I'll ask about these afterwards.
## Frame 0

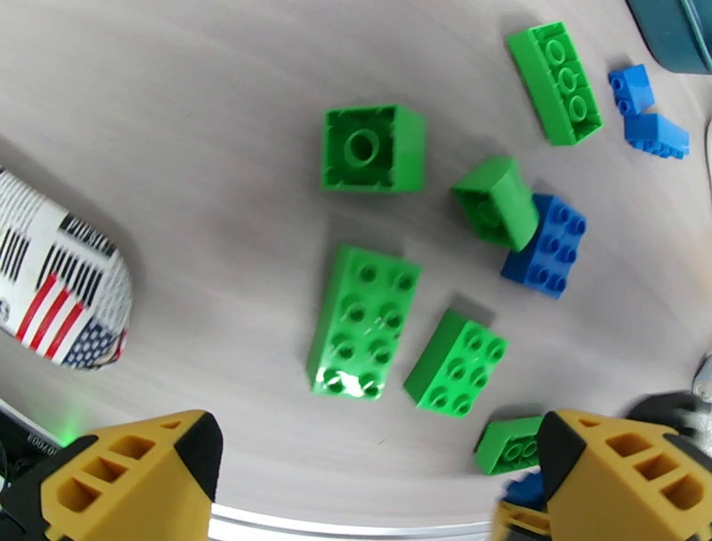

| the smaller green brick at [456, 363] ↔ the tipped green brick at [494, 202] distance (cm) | 7.5 |
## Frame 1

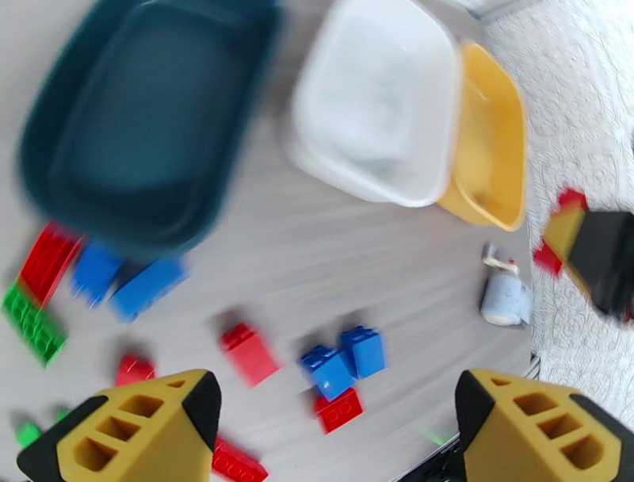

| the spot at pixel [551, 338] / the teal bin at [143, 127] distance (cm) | 76.2 |
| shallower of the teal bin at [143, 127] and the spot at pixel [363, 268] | teal bin at [143, 127] |
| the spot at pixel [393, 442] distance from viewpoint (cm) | 35.3 |
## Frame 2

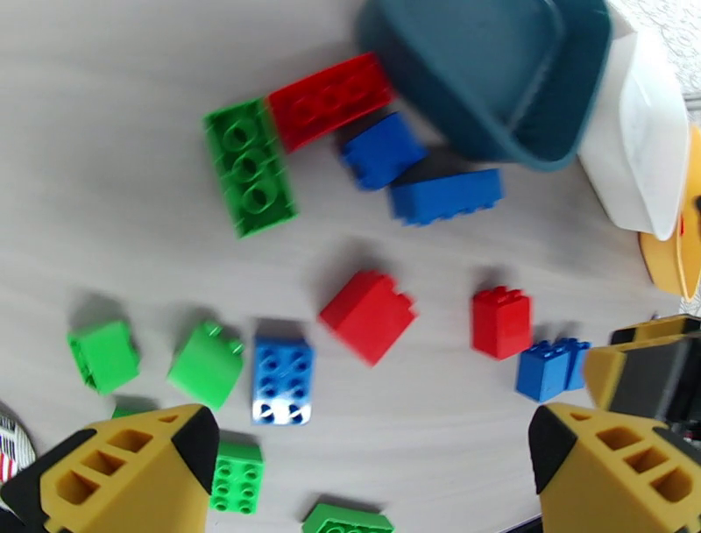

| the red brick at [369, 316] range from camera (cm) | 18.8 |
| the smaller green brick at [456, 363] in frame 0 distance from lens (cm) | 16.7 |
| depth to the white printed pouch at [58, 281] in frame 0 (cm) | 9.8 |
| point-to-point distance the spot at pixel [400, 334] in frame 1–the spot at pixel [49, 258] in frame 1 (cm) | 36.1 |
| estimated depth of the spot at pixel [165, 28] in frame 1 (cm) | 23.8 |
